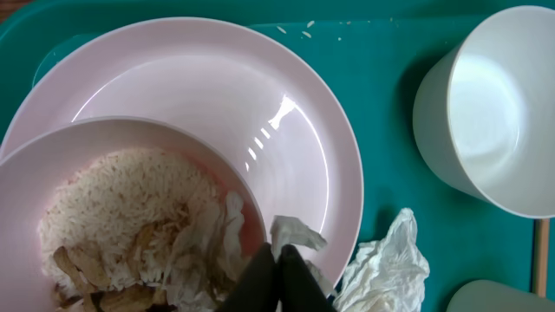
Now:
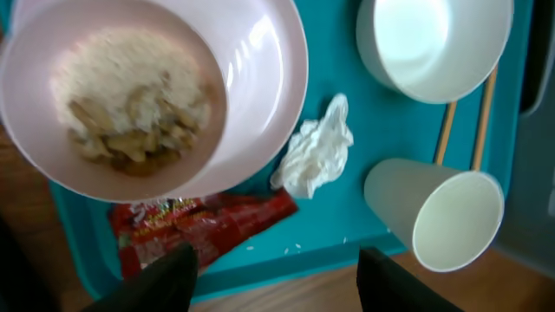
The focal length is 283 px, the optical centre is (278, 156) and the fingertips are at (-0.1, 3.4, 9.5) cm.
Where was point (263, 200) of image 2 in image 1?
out of view
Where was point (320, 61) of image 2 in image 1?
[372, 164]
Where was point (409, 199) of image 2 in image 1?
out of view
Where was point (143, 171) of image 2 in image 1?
out of view
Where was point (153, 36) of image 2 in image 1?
[167, 154]
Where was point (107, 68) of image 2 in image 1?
[109, 201]
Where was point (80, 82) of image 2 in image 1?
[74, 222]
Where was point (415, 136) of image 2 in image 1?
[502, 248]
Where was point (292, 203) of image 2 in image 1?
out of view
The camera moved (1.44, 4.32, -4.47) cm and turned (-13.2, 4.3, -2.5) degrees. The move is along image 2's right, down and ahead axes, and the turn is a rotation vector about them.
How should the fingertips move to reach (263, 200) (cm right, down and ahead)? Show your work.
Same point in image 1: out of view, so can't triangulate
Depth by eye ≈ 21.9 cm
Right of the camera = (x - centre x) * depth / focal length = (263 - 278) * 21.9 / 283 = -1.2 cm
Down from the camera = (y - centre y) * depth / focal length = (200 - 156) * 21.9 / 283 = 3.4 cm
From the fingertips = (right, down, depth) - fingertips = (-1.2, 3.4, 21.9) - (-0.1, 3.4, 9.5) = (-1.1, 0.0, 12.4) cm
Between the fingers? no
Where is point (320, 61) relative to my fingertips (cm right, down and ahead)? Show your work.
Same point in image 1: (372, 164)
Lens distortion: small
Without the rotation = (372, 164) rotated by (13.2, -4.3, 2.5) degrees = (351, 102)
Shift in y = 102 - 61 = 41 px
Pixels from centre = 102 - 156 = -54 px
Depth = (focal length * move down - pixels from centre * move ahead) / shift = (283 * 4.32 - (-54) * (-4.47)) / 41 = (1222.56 - 241.38) / 41 = 981.18 / 41 = 23.9 cm
Right of the camera = (x - centre x) * depth / focal length = (320 - 278) * 23.9 / 283 = 3.5 cm
Down from the camera = (y - centre y) * depth / focal length = (61 - 156) * 23.9 / 283 = -8.0 cm
From the fingertips = (right, down, depth) - fingertips = (3.5, -8.0, 23.9) - (-0.1, 3.4, 9.5) = (3.6, -11.4, 14.4) cm
Between the fingers? no
